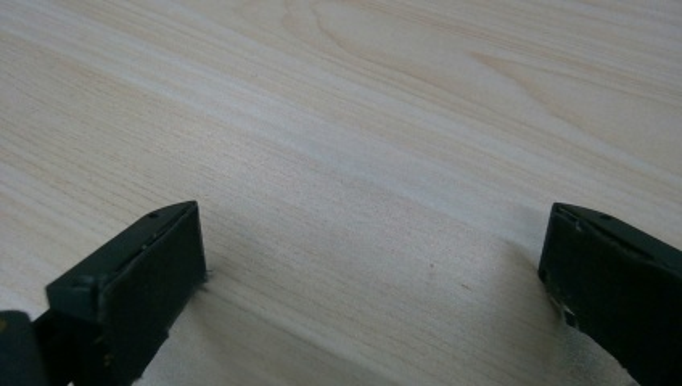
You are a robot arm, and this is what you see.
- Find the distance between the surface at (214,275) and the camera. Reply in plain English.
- Relative to the camera, the surface at (214,275) sits at a depth of 9.7 cm.
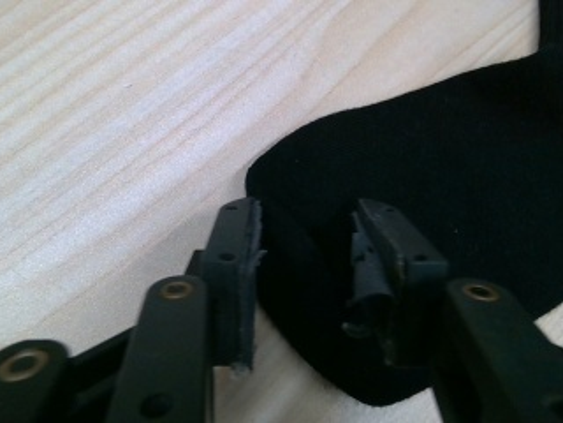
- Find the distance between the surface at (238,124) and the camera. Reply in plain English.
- Relative to the camera, the surface at (238,124) sits at a depth of 12.2 cm.
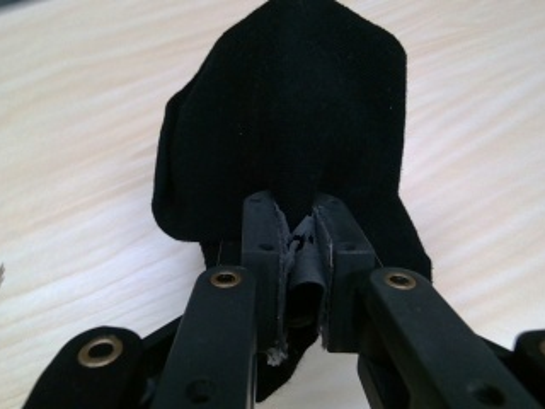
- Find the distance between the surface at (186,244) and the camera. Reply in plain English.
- Relative to the camera, the surface at (186,244) sits at a depth of 20.4 cm.
